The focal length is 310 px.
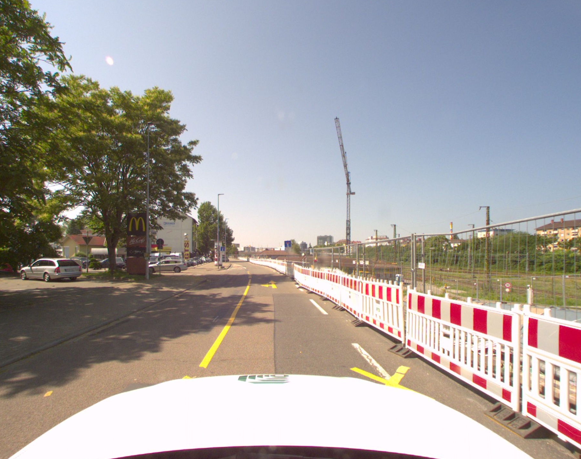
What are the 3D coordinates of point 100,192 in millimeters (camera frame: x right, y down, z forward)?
(-12030, -2332, 18808)

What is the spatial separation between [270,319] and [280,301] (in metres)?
3.42

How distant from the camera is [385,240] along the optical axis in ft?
24.0

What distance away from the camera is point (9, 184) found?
28.4 ft

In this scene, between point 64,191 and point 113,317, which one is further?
point 64,191

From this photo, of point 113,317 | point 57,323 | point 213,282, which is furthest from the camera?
point 213,282

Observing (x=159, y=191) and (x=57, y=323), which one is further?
(x=159, y=191)

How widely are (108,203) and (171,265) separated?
15111 millimetres

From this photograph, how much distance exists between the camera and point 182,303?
10.7m

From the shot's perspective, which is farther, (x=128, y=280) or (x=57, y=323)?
(x=128, y=280)

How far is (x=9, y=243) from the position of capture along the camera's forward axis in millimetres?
24083

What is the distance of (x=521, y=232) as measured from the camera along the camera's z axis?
3.54 m

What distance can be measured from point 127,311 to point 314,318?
218 inches

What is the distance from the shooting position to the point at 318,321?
7.46 meters

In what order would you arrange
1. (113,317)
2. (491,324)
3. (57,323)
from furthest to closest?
1. (113,317)
2. (57,323)
3. (491,324)

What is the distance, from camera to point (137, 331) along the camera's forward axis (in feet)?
20.7

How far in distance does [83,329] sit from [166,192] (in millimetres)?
17140

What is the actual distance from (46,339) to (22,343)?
15.4 inches

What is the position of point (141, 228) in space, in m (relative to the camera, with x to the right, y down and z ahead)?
(-10.39, -0.08, 20.77)

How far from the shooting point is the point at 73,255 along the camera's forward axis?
63924 millimetres

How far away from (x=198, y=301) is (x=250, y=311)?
3350 mm

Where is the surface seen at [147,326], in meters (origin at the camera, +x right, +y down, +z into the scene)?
(-3.38, 2.23, 6.83)

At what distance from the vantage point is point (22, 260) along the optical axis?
70.7ft
